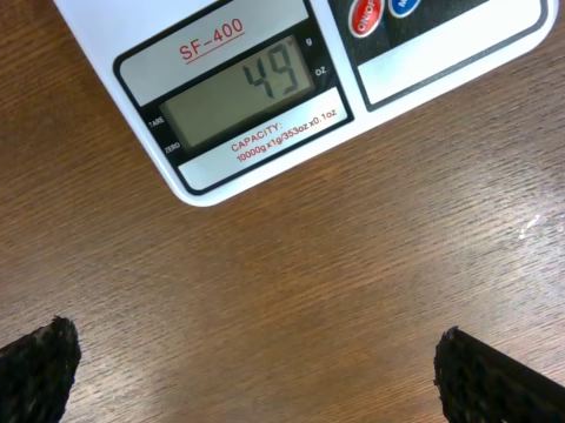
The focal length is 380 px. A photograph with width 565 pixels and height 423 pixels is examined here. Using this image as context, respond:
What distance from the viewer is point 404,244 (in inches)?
6.96

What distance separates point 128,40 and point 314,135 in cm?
7.1

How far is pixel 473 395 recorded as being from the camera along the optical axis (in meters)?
0.08

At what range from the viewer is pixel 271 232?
0.17 metres

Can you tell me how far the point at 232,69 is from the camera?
131mm

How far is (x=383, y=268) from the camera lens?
0.18m

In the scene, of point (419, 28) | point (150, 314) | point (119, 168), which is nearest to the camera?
point (419, 28)

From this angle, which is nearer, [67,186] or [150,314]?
[67,186]

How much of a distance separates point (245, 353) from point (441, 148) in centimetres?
13.2

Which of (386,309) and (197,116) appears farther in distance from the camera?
(386,309)

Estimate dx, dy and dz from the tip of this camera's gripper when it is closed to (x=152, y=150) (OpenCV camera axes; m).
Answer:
(-0.043, -0.056, 0.043)

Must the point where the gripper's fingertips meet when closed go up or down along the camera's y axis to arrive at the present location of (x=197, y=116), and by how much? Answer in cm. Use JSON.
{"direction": "up", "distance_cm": 6.8}

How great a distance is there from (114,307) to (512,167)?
0.19 metres

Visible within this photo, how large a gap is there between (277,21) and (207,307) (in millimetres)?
126

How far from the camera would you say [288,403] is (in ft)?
0.66

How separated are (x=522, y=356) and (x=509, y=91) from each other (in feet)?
0.44

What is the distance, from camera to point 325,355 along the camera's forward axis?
0.634ft

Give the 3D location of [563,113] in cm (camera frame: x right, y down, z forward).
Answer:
(11.7, -4.1, 16.3)

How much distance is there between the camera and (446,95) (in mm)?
157

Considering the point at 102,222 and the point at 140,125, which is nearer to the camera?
the point at 140,125

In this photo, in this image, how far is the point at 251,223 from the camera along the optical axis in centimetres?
16.9

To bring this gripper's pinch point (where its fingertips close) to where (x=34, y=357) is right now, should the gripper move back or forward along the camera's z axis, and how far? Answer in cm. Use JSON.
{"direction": "back", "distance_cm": 2.0}

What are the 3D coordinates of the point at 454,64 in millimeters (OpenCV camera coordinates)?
(61, -53, 139)

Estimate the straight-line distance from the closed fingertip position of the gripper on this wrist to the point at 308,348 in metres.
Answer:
0.10

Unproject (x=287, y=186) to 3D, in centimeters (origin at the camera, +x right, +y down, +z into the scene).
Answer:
(0.2, -1.1, 16.5)

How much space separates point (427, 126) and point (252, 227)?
0.280ft

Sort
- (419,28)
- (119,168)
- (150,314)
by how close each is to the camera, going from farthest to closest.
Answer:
(150,314), (119,168), (419,28)
